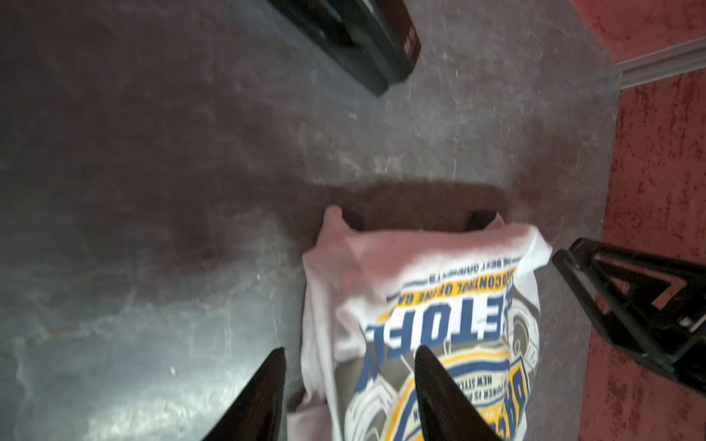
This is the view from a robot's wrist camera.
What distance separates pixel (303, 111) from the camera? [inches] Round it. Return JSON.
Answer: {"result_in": 6}
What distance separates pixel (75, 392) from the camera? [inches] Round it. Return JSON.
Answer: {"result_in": 4}
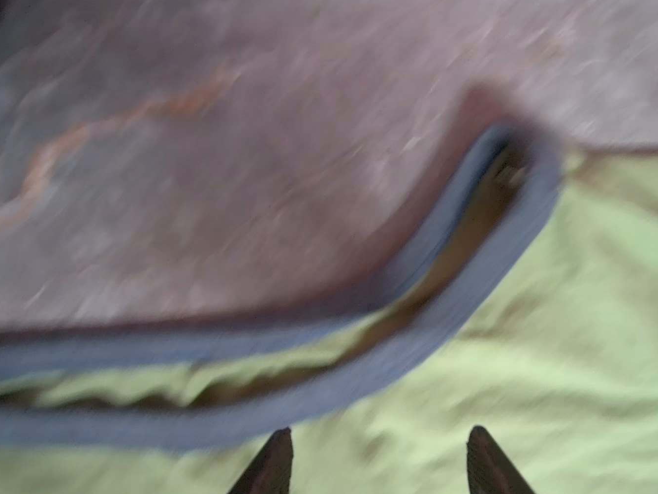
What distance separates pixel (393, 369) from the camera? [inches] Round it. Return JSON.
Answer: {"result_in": 5}
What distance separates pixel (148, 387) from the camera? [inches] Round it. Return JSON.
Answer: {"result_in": 6}
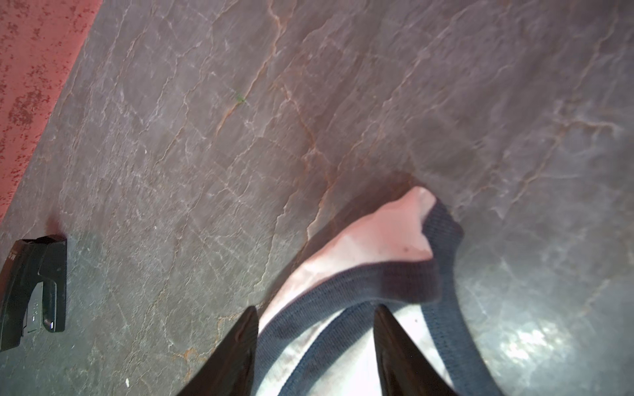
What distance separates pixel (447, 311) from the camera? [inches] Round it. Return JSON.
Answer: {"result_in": 4}
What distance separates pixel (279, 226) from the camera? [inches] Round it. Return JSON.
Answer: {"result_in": 6}
